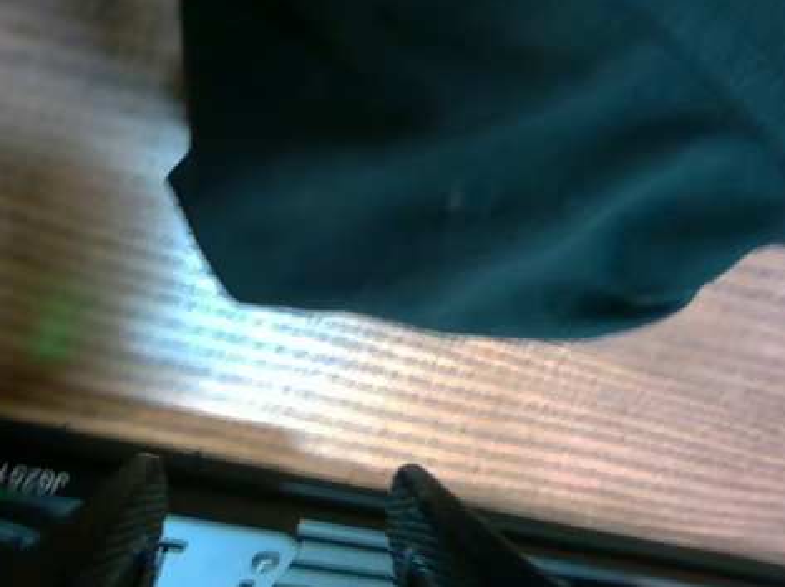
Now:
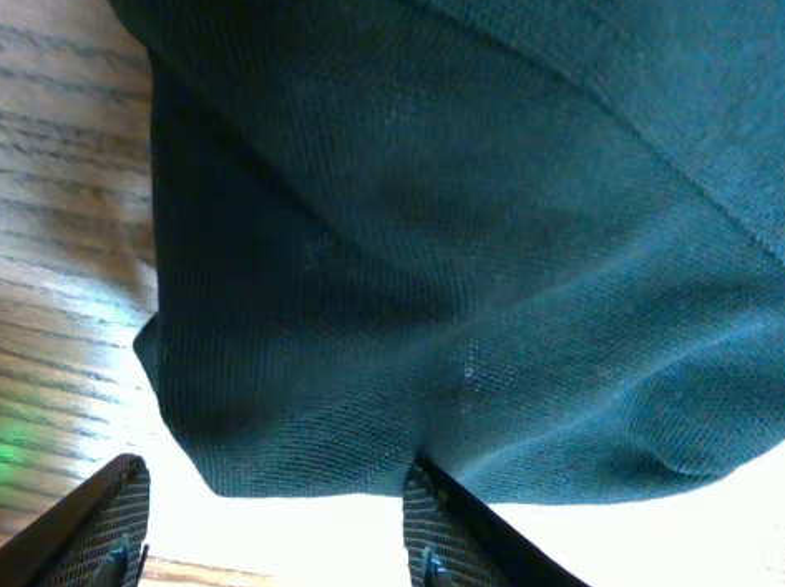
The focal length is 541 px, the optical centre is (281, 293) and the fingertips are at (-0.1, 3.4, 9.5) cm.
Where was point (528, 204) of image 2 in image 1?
[506, 33]
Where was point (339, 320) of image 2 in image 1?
[340, 139]
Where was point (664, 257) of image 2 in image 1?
[628, 93]
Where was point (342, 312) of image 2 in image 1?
[343, 131]
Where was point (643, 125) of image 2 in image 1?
out of view
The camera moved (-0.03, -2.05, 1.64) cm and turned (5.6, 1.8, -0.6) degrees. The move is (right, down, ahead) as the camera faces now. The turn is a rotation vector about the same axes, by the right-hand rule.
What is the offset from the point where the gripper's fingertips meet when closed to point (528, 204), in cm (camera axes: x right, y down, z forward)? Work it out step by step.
In image 1: (506, 33)
Lens distortion: small
Corrected for the turn = (506, 33) rotated by (-5.6, -1.8, 0.6) degrees = (480, 100)
Disparity in y = 100 − 204 = -104 px
Pixels from centre = 100 − 293 = -193 px
Depth = (focal length × move down − pixels from centre × move ahead) / disparity = (541 × (-2.05) − (-193) × 1.64) / (-104) = (-1109.05 − (-316.52)) / (-104) = -792.53 / (-104) = 7.6 cm
Right of the camera = (x − centre x) × depth / focal length = (528 − 281) × 7.6 / 541 = 3.5 cm
Down from the camera = (y − centre y) × depth / focal length = (204 − 293) × 7.6 / 541 = -1.3 cm
Offset = (right, down, depth) − fingertips = (3.5, -1.3, 7.6) − (-0.1, 3.4, 9.5) = (3.6, -4.7, -1.9) cm
Is that point where the fingertips would close? no
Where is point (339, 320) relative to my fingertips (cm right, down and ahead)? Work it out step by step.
In image 1: (340, 139)
Lens distortion: small
Corrected for the turn = (340, 139) rotated by (-5.6, -1.8, 0.6) degrees = (323, 196)
Disparity in y = 196 − 320 = -124 px
Pixels from centre = 196 − 293 = -97 px
Depth = (focal length × move down − pixels from centre × move ahead) / disparity = (541 × (-2.05) − (-97) × 1.64) / (-124) = (-1109.05 − (-159.08)) / (-124) = -949.97 / (-124) = 7.7 cm
Right of the camera = (x − centre x) × depth / focal length = (339 − 281) × 7.7 / 541 = 0.8 cm
Down from the camera = (y − centre y) × depth / focal length = (320 − 293) × 7.7 / 541 = 0.4 cm
Offset = (right, down, depth) − fingertips = (0.8, 0.4, 7.7) − (-0.1, 3.4, 9.5) = (0.9, -3.0, -1.8) cm
Is that point where the fingertips would close? no
